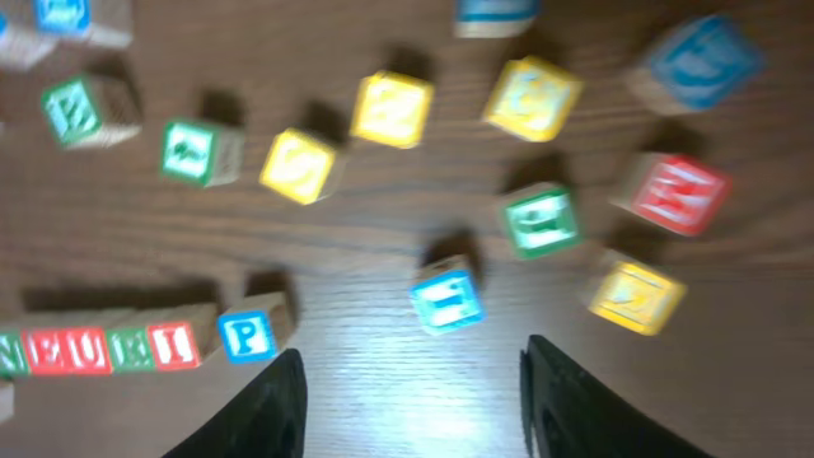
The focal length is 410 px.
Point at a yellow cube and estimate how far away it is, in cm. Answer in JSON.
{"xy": [536, 94], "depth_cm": 19.3}
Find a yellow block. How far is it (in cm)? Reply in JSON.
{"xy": [637, 298], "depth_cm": 20.4}
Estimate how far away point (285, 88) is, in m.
0.238
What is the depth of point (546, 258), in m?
0.237
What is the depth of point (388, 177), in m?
0.240
